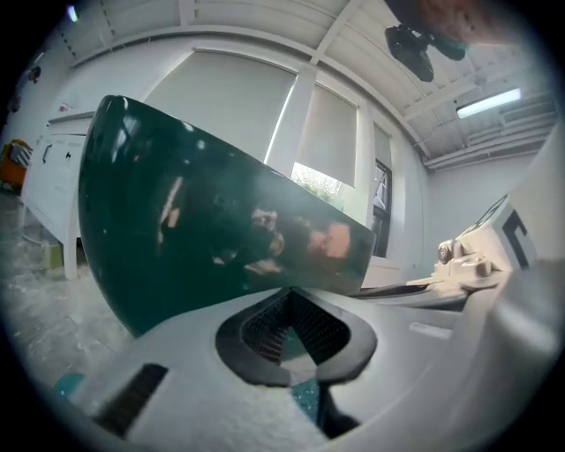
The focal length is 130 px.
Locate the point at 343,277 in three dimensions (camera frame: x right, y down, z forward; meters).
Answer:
(0.176, 0.166, 0.367)

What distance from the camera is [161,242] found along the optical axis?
0.154 metres

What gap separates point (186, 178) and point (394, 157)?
2.730 metres

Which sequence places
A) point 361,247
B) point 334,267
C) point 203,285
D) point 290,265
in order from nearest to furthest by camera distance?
1. point 203,285
2. point 290,265
3. point 334,267
4. point 361,247

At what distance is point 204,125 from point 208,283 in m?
1.309

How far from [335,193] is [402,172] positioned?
130.1 cm

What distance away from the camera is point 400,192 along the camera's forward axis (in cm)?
162.5

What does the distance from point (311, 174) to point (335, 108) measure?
3.410ft

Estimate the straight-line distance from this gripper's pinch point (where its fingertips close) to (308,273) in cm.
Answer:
19.8

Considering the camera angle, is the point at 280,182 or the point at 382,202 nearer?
the point at 280,182

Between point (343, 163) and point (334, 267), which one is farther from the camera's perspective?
point (343, 163)

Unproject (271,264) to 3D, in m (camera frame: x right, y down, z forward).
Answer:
(-0.026, 0.078, 0.243)

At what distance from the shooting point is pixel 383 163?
5.619ft

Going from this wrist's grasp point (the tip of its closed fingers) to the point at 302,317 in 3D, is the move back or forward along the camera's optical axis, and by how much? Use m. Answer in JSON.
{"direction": "back", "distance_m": 0.021}

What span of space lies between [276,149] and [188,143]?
0.917 meters

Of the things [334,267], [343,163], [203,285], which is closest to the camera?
[203,285]

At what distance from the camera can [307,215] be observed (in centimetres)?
27.2

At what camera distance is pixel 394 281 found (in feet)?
4.444

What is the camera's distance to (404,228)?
4.952 feet

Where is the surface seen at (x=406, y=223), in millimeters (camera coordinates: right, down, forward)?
(1699, 15, 1490)

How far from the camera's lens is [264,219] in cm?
22.7

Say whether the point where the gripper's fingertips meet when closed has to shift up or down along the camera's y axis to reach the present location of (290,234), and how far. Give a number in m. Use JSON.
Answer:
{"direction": "up", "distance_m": 0.031}

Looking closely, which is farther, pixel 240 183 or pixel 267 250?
pixel 267 250

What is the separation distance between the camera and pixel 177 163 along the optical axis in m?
0.153

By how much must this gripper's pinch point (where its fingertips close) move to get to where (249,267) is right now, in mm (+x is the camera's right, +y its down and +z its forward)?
(-71, 26, 113)

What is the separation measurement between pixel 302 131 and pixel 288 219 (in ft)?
3.701

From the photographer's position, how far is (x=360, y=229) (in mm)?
376
